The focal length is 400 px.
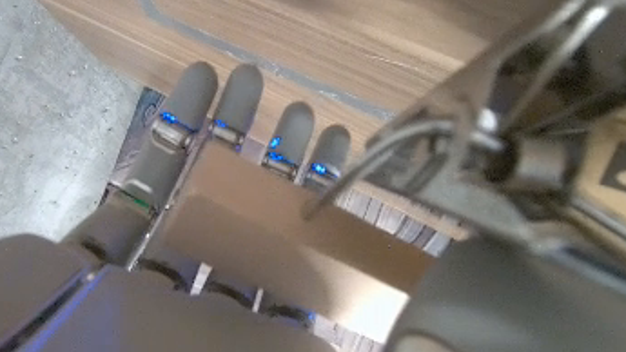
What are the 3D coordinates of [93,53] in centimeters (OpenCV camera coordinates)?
(-31.7, -16.3, 54.6)

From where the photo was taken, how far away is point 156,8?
1.006 ft

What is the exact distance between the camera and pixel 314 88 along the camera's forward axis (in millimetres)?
309

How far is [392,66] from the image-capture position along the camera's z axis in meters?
0.235

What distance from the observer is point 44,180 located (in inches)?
21.91

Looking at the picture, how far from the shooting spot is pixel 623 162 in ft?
0.310

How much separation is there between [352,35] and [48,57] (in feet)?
1.502

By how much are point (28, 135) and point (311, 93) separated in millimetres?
424

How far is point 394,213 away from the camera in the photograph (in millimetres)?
556

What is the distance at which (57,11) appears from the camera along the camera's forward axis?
0.444 metres

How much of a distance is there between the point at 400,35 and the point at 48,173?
1.866ft

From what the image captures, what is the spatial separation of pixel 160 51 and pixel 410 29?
28.5 centimetres

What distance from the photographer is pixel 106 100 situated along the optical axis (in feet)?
2.049

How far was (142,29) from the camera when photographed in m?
0.367

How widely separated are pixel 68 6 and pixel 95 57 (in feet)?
0.568

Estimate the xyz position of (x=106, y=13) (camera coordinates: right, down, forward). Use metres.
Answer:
(-0.200, -0.145, 0.370)

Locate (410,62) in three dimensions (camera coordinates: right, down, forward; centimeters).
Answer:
(4.8, -5.3, 22.5)
